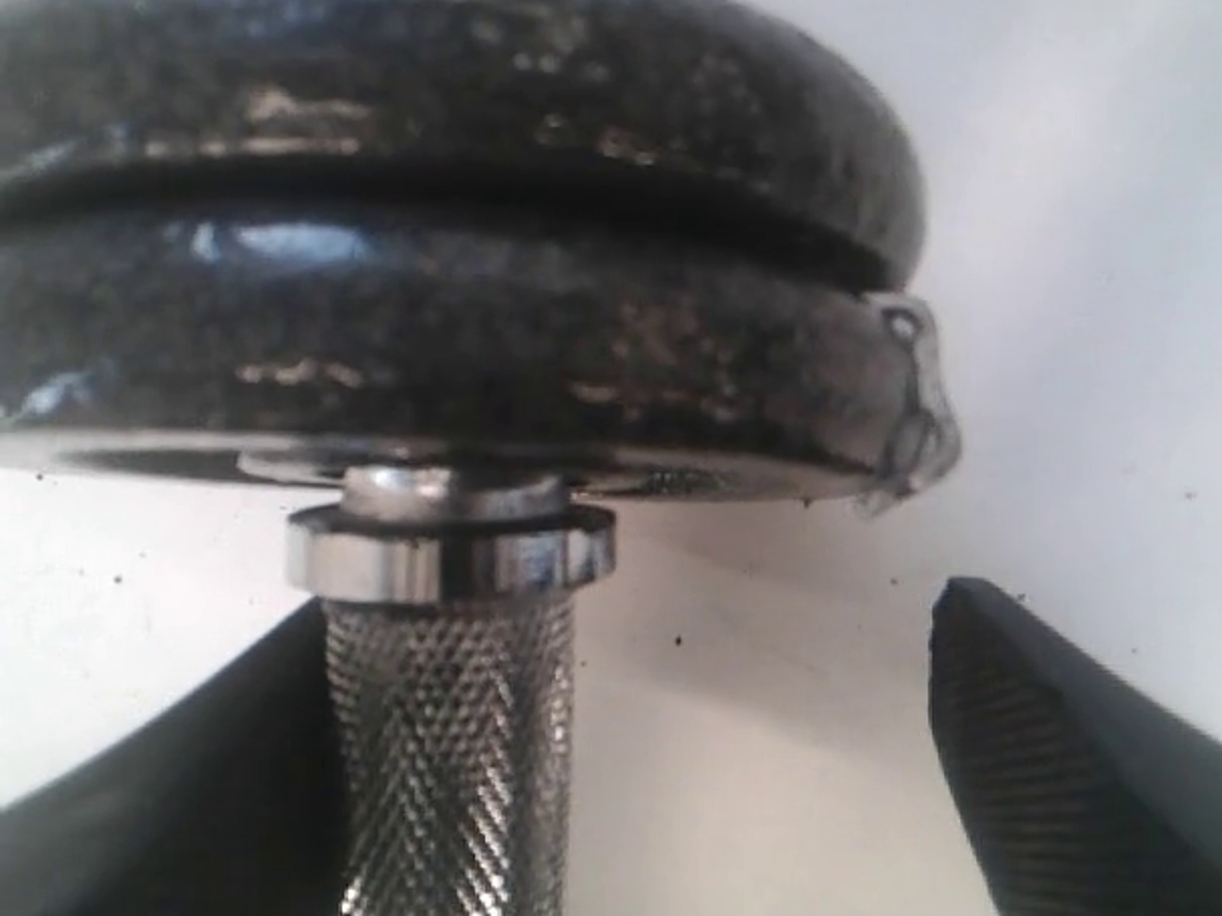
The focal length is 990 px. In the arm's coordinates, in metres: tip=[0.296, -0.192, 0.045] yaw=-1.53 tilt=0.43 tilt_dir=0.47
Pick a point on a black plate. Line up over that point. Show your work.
Black plate: pixel (445, 91)
Where the gripper would land: (686, 608)
Error right in the picture ~ -0.001 m
Error up in the picture ~ 0.047 m
Picture right, in the arm's axes = (cos(yaw), sin(yaw)) = (cos(-1.53), sin(-1.53)) = (0.041, -0.999)
Picture up, in the arm's axes = (-sin(yaw), cos(yaw)) = (0.999, 0.041)
Move = error right * picture right + error up * picture up = -0.001 * (0.041, -0.999) + 0.047 * (0.999, 0.041) = (0.047, 0.003) m
Goal = tip + move = (0.296, -0.192) + (0.047, 0.003) = (0.343, -0.189) m
Distance to move = sqrt(0.047**2 + 0.003**2) = 0.047 m
Lined up already (within 0.02 m)? 0.047 >= 0.02, so no
